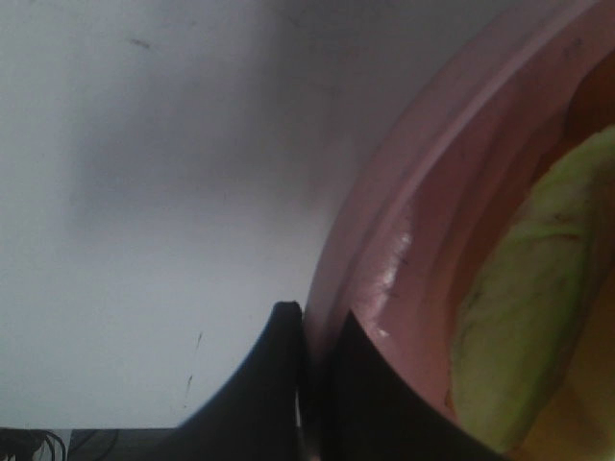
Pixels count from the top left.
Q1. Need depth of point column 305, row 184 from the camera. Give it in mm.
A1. Its depth is about 174 millimetres.

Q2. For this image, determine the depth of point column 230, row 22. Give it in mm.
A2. Around 140 millimetres.

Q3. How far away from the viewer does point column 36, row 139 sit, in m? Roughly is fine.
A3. That's 0.14 metres.

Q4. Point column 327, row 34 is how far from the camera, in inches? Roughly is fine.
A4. It's 6 inches away.

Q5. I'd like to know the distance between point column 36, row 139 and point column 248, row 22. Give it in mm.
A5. Around 71 millimetres, point to point.

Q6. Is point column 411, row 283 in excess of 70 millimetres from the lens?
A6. yes

